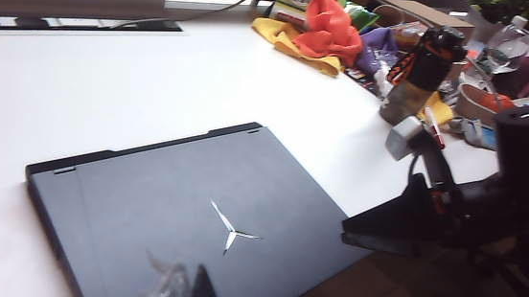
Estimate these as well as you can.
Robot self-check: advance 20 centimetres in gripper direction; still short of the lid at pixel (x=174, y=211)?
Yes.
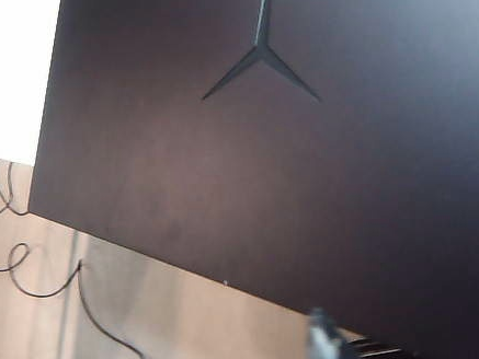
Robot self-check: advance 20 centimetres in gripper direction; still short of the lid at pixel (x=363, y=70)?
No.
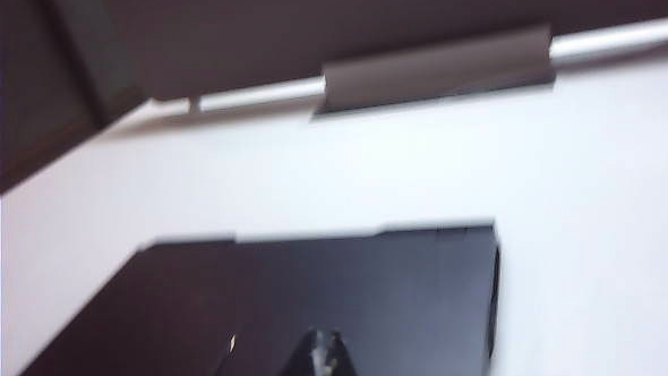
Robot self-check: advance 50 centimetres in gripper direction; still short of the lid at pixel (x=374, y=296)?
No.
